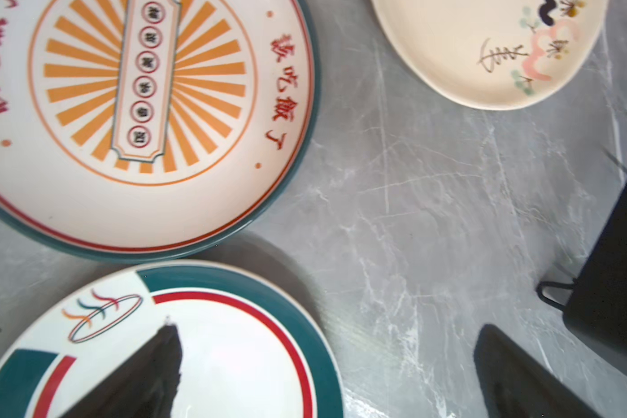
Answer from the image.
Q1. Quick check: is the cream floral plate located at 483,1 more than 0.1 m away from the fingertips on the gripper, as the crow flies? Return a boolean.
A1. True

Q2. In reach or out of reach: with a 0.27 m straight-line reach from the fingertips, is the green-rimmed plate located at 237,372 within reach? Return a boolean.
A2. True

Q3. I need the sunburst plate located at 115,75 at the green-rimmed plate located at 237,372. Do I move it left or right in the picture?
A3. Right

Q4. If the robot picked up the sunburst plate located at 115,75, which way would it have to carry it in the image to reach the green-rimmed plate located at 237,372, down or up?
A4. Down

